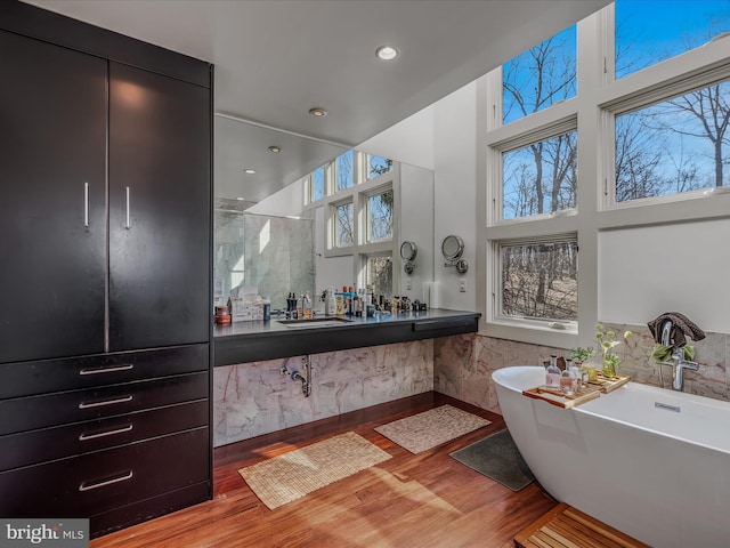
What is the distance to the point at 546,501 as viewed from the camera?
1964 mm

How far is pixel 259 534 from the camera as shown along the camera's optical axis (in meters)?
1.71

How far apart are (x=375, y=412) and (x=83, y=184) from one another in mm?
2758

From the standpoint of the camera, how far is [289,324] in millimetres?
2611

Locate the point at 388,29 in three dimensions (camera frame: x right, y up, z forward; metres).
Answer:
(0.11, 1.19, 1.70)

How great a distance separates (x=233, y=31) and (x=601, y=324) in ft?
9.51

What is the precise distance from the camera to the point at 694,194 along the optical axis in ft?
7.04

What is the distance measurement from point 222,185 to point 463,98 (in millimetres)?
2475

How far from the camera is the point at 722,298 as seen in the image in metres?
2.00

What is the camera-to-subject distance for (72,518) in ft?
5.30

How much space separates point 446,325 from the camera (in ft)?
10.2

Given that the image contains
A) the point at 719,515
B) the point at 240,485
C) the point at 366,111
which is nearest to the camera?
the point at 719,515

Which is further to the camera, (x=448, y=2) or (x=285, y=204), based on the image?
(x=285, y=204)

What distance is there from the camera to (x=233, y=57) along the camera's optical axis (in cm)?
193

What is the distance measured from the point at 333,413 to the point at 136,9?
3032mm

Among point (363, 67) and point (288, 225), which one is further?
point (288, 225)

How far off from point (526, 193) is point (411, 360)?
6.49ft

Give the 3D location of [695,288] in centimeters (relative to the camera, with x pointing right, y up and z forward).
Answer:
(198, -9, 210)

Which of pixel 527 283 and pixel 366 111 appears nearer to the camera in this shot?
pixel 366 111

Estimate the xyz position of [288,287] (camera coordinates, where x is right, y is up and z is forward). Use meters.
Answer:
(-0.65, -0.11, 2.97)

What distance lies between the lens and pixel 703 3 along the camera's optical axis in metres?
2.09

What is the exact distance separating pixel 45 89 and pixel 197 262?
992 mm

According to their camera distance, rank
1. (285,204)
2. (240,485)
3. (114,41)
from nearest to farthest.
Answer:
(114,41), (240,485), (285,204)
